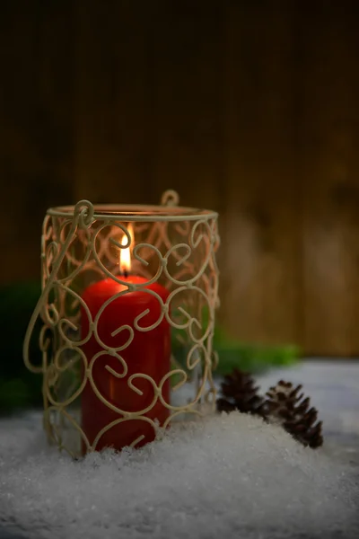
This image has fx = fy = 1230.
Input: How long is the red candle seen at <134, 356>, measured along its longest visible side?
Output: Around 131 millimetres.
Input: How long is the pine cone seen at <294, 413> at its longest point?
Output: Around 50 millimetres.
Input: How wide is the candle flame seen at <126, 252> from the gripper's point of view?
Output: Around 7 millimetres.
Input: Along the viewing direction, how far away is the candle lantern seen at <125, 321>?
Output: Around 768 millimetres.
